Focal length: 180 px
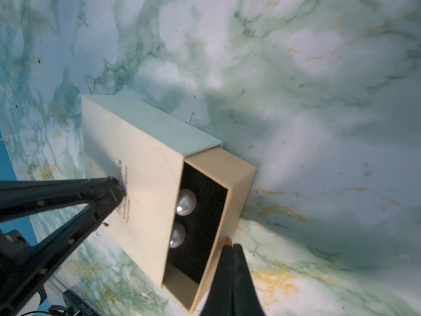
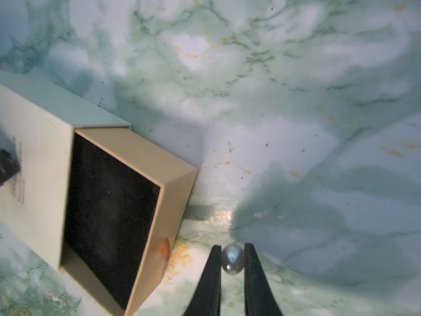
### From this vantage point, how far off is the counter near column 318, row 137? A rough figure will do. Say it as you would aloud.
Three inches

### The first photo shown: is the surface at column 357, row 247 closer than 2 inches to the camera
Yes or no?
No

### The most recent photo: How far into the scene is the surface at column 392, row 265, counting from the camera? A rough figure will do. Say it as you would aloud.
Three inches

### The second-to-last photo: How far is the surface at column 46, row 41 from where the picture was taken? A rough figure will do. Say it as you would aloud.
Nine inches

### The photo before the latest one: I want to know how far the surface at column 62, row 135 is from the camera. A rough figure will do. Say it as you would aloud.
Ten inches

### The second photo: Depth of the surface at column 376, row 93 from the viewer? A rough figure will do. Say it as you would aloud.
Three inches

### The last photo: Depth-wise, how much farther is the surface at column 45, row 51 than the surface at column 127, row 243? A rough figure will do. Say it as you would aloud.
Two inches

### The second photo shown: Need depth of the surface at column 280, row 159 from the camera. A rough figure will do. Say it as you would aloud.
Three inches

